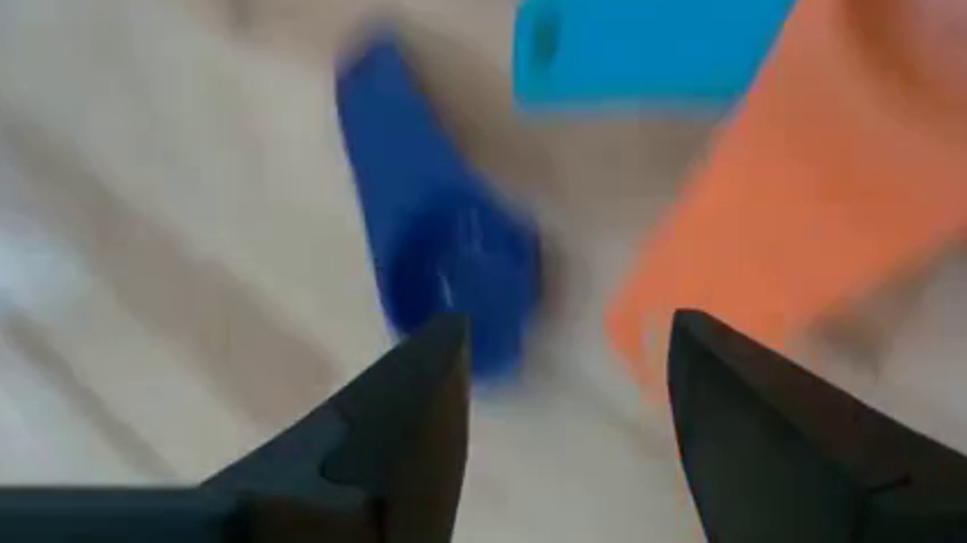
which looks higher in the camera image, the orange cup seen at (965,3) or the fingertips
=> The orange cup seen at (965,3) is higher in the camera image.
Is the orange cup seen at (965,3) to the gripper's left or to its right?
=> Confirmed: right.
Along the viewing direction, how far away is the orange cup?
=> 12.9 cm, roughly.
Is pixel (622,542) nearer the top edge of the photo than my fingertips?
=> No.
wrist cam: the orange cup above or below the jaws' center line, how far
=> Looks like 4.5 cm up.
